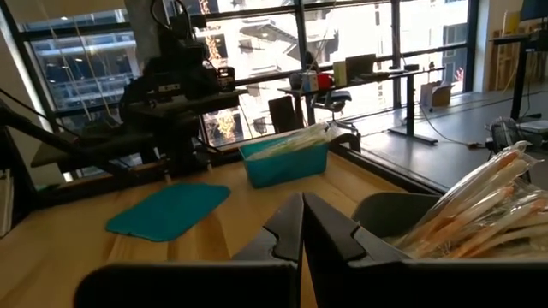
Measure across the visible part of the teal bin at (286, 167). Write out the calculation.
Actual span ≈ 17.8 cm
Edge pixels: (245, 168), (327, 150)
Span in pixels = √((327 − 245)² + (168 − 150)²) = 84 px
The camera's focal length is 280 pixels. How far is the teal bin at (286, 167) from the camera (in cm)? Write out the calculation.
Distance from the camera = focal length × actual span ÷ span in pixels = 280 × 17.8 ÷ 84 = 59.3 cm
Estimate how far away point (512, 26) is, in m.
2.53
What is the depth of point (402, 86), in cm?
423.2
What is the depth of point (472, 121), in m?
3.48
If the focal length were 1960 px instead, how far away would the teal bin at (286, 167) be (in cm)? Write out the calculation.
Distance from the camera = focal length × actual span ÷ span in pixels = 1960 × 17.8 ÷ 84 = 415.3 cm
